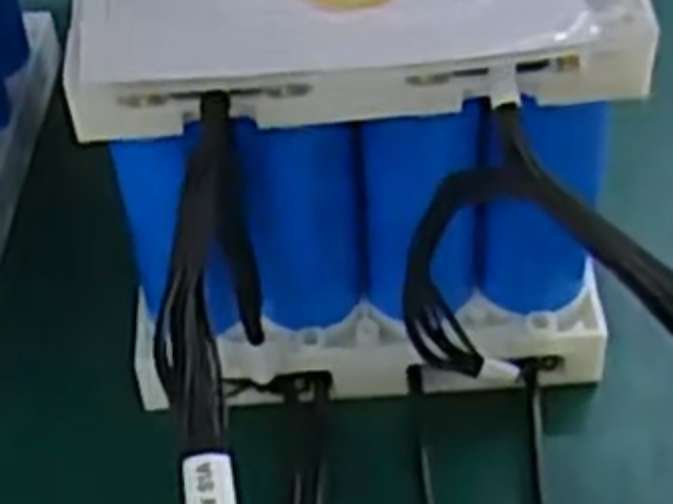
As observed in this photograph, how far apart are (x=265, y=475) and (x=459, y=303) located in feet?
0.32

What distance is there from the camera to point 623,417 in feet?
1.68

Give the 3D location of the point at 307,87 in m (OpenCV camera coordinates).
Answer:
(-0.009, -0.049, 0.408)

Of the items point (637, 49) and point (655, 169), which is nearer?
point (637, 49)

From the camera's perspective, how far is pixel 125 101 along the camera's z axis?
1.331ft

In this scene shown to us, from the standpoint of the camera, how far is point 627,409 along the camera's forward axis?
0.51m

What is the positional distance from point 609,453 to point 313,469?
0.11 metres

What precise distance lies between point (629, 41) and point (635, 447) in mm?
174

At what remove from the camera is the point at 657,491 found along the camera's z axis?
1.644 feet

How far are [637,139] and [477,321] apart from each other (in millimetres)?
143

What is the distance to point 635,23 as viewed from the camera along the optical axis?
0.40 m

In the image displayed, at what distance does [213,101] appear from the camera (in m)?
0.40

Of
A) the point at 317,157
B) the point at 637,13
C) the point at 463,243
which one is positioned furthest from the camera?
the point at 463,243

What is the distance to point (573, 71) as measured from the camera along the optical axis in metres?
0.41

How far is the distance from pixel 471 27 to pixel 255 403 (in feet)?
0.56

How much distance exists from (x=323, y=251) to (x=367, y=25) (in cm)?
10.0

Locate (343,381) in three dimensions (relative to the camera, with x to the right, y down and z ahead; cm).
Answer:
(0.3, 4.9, 51.2)

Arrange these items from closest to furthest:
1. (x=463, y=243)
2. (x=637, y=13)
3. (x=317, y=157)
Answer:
(x=637, y=13)
(x=317, y=157)
(x=463, y=243)

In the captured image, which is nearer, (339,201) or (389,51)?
(389,51)

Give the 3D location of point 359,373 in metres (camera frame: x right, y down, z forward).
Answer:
(0.009, 0.045, 0.511)

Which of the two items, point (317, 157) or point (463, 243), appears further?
point (463, 243)

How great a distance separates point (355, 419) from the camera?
51.2cm

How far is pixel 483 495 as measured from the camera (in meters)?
0.48
